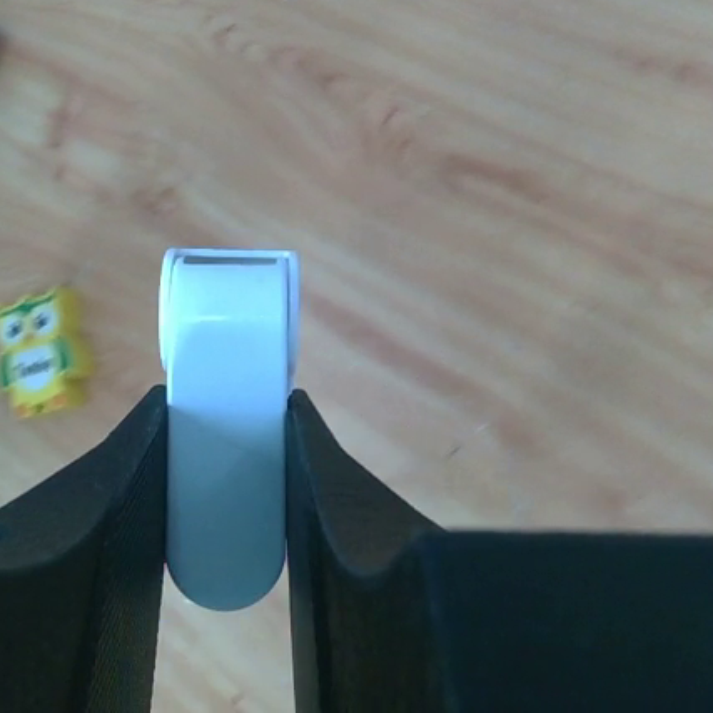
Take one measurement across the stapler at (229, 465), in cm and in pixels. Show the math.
Physical span: about 6.6 cm
Endpoints: (229, 249), (229, 610)
Span in pixels = 610 - 249 = 361 px
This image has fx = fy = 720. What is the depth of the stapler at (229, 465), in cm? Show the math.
Distance = focal length * physical span / span in pixels = 720 * 6.6 / 361 = 13.2 cm
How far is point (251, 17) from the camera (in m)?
0.405
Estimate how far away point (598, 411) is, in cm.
32.0
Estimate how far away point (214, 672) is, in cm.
37.4
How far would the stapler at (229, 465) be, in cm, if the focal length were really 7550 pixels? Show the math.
Distance = focal length * physical span / span in pixels = 7550 * 6.6 / 361 = 138.0 cm
